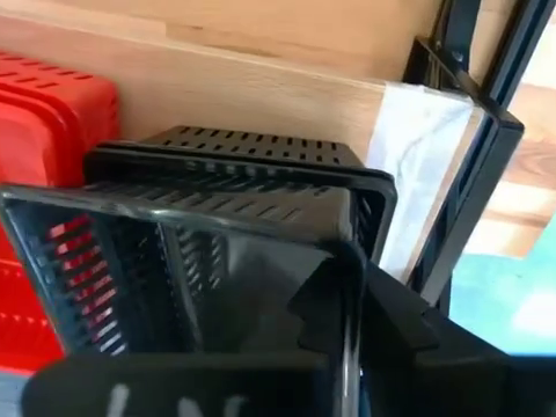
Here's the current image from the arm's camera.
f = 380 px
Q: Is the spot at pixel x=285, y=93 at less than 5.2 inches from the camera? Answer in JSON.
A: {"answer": false}
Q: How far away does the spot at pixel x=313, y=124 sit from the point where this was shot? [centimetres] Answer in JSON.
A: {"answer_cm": 19}
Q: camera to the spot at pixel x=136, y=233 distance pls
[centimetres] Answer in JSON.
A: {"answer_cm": 17}
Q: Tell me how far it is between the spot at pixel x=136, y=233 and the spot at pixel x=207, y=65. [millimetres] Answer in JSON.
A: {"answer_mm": 84}
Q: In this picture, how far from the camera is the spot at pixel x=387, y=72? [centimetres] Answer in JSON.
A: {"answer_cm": 31}
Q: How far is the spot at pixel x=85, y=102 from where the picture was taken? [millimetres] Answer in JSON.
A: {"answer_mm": 156}
